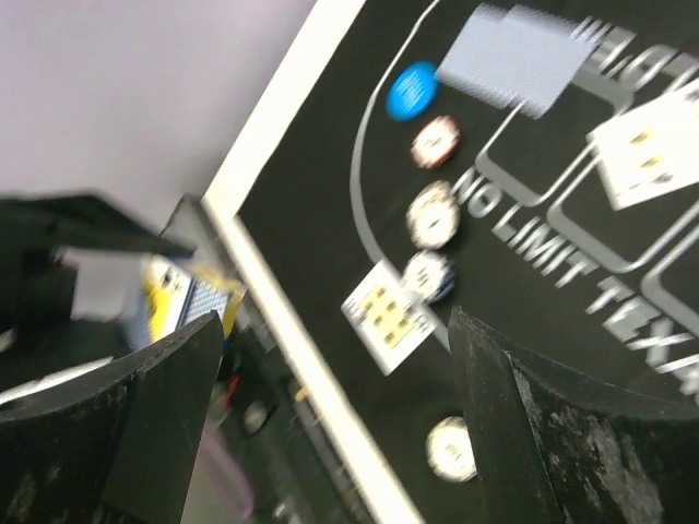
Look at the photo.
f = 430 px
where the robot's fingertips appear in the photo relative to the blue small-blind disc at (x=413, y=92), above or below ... below
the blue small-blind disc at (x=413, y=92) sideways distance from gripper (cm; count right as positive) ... 6.7
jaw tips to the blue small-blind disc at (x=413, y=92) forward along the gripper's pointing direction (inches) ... 12.2
